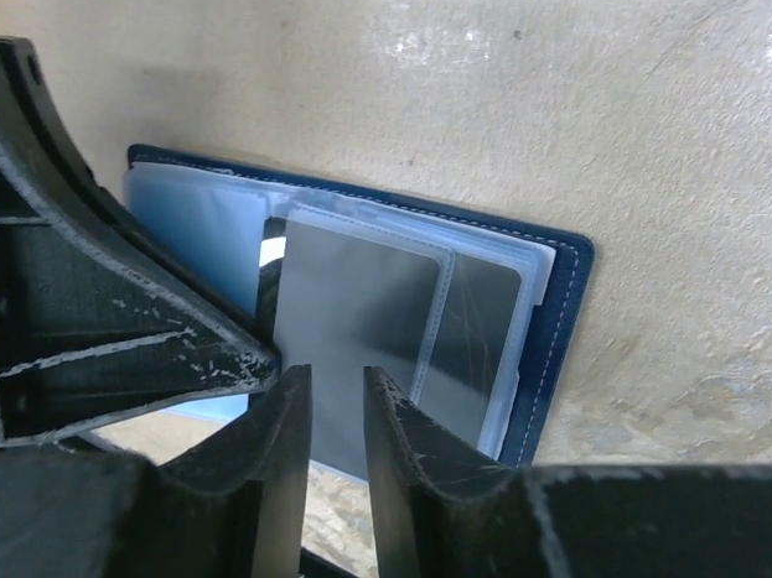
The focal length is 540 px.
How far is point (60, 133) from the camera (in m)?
0.149
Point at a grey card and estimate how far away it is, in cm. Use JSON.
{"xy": [359, 284], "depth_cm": 16.3}
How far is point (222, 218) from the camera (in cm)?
18.0
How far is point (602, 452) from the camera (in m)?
0.153
